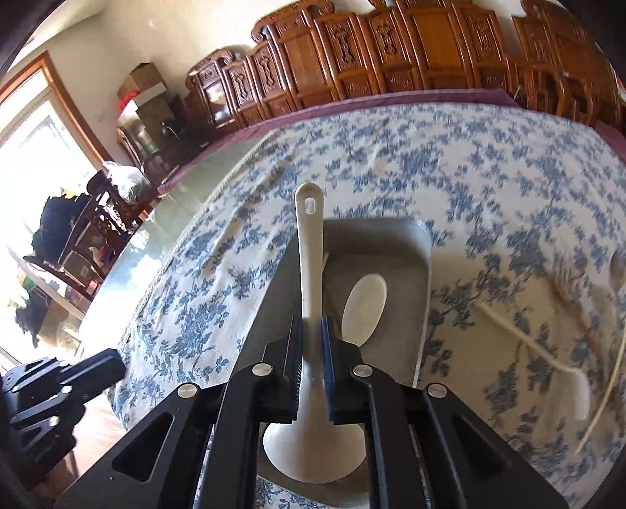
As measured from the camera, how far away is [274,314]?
19.5cm

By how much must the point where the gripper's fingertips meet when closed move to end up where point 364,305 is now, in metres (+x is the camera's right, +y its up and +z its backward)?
(0.042, 0.002, -0.062)

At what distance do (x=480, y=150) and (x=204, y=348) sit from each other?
18.92 inches

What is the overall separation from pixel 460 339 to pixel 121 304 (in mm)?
584

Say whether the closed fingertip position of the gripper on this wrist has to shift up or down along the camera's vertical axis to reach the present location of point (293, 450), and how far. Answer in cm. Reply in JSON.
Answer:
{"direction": "down", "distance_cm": 4.8}

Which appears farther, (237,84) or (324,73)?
(237,84)

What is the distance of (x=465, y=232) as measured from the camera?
0.701 ft

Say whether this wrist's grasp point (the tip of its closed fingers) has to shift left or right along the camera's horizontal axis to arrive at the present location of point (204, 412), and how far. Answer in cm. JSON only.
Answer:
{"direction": "left", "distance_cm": 3.6}

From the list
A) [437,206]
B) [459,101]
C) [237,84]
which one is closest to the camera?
[437,206]

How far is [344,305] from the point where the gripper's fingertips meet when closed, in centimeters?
9.2

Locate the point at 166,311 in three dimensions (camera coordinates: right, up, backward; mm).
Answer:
(-223, -73, -318)

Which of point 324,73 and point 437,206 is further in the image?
point 324,73

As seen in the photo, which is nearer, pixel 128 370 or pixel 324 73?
pixel 128 370

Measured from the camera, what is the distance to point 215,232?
1.294 ft

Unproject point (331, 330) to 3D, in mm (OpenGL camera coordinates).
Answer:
(9, -30, -108)

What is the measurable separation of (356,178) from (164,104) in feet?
6.472

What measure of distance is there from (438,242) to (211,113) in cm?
184.3

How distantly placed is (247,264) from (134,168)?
1.841 m

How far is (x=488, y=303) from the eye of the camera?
16.4 centimetres

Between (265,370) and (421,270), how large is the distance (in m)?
0.175

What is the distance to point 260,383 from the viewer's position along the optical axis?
0.234 feet

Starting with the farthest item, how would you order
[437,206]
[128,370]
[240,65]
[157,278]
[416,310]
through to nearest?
[240,65], [157,278], [128,370], [437,206], [416,310]

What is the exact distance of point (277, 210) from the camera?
1.174 ft

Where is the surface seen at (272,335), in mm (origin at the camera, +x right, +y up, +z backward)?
(-32, -59, -192)

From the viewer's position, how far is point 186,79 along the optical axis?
4.071ft

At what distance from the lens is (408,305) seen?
0.194m

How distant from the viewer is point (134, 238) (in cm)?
61.4
